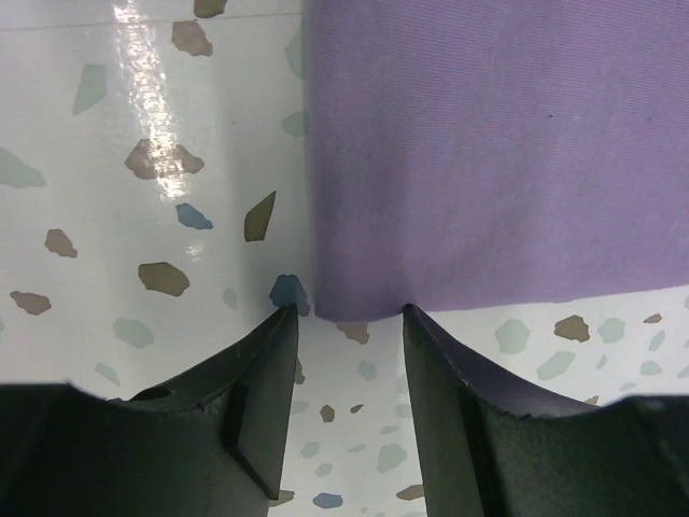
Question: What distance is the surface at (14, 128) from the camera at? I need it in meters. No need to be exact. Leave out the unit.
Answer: 0.11

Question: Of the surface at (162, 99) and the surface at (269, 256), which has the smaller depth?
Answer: surface at (162, 99)

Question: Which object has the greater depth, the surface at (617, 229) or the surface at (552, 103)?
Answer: surface at (617, 229)

